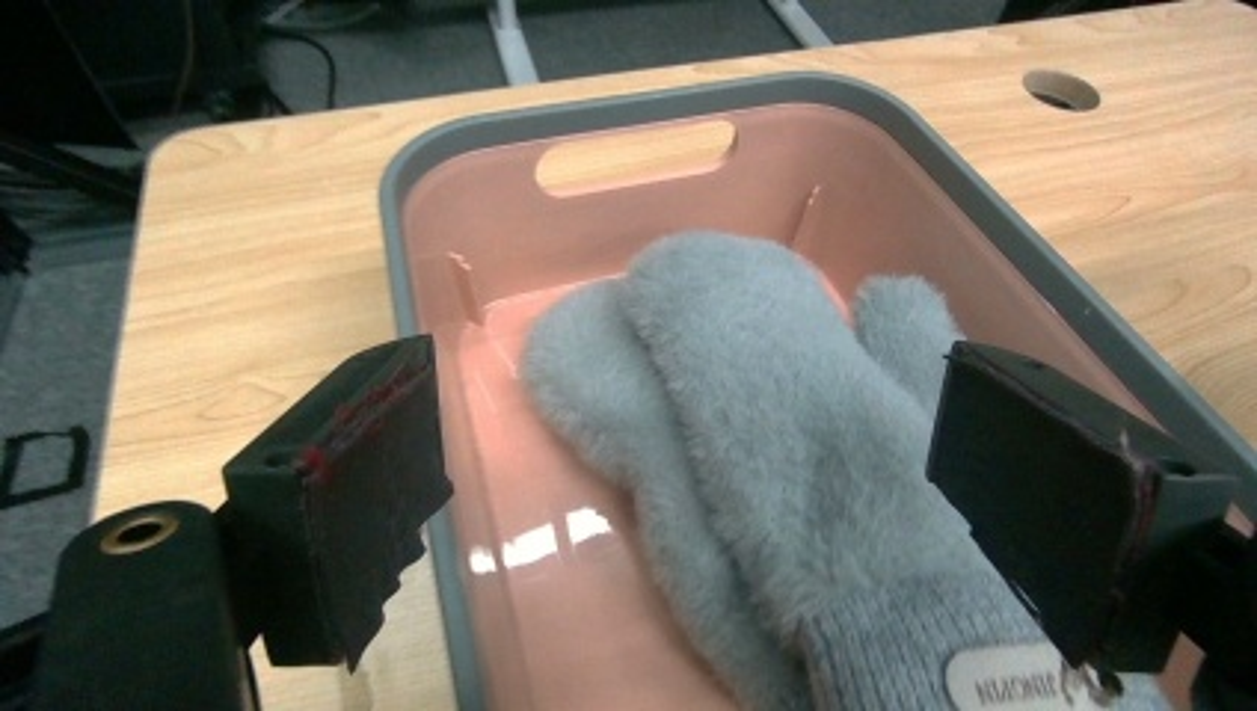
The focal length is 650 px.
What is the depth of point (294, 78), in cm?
146.3
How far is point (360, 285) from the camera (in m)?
0.298
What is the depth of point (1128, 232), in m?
0.344
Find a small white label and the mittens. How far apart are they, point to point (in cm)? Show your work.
Small white label: pixel (1021, 682), depth ≈ 13.8 cm
Mittens: pixel (772, 431), depth ≈ 17.9 cm
Difference across the image ≈ 6.7 cm
Depth difference = 17.9 - 13.8 = 4.1 cm
Straight-line distance = sqrt(difference across the image^2 + depth difference^2) = sqrt(6.7^2 + 4.1^2) = 7.9 cm
